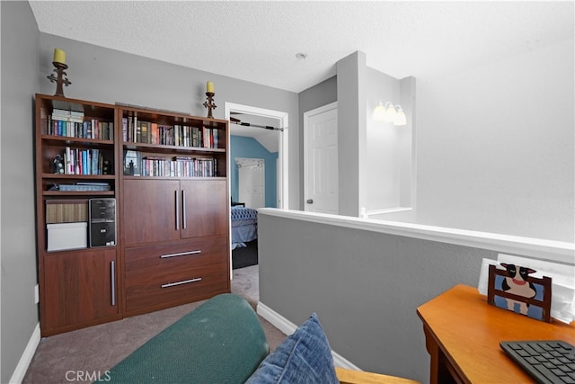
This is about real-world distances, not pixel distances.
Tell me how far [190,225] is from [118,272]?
0.72 meters

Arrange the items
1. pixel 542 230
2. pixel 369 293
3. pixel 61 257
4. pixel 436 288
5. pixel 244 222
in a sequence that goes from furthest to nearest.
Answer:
pixel 244 222, pixel 542 230, pixel 61 257, pixel 369 293, pixel 436 288

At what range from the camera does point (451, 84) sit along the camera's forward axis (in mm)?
3324

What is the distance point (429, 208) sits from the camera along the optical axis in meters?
3.47

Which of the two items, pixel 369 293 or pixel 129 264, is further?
pixel 129 264

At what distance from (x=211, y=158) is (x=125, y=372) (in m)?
2.67

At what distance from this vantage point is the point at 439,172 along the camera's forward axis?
3.38m

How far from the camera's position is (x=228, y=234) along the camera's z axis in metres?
2.86

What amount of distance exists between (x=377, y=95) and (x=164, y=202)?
9.29 feet

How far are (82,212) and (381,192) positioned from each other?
3164 mm

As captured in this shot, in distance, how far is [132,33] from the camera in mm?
2316

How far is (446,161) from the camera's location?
3.33 metres

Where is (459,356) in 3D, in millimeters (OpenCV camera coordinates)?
(390, 372, 577)

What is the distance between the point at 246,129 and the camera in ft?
23.2

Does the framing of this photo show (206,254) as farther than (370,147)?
No

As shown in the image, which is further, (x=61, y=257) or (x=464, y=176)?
(x=464, y=176)

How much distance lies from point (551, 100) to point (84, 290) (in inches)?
186

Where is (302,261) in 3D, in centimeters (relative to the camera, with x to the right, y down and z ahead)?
(11, 50, 186)

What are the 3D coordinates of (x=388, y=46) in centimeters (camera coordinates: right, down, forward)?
(104, -150, 262)

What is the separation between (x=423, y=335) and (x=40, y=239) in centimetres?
266

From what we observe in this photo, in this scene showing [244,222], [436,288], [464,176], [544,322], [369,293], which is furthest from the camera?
[244,222]

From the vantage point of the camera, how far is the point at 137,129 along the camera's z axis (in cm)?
247

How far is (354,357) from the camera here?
58.5 inches
